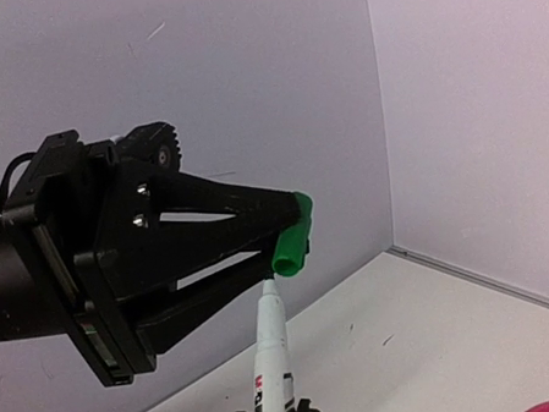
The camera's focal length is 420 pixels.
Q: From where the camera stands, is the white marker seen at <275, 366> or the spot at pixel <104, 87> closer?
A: white marker seen at <275, 366>
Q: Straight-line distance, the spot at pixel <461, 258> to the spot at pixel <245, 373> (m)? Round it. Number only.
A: 0.43
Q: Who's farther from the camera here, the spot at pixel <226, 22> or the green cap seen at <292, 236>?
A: spot at pixel <226, 22>
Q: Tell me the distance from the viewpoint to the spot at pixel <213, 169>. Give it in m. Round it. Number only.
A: 0.56
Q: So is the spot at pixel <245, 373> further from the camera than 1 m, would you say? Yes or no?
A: no
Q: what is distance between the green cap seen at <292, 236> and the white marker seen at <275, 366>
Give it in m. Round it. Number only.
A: 0.07
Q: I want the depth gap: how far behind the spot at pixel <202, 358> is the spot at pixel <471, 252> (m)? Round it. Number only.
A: 0.11
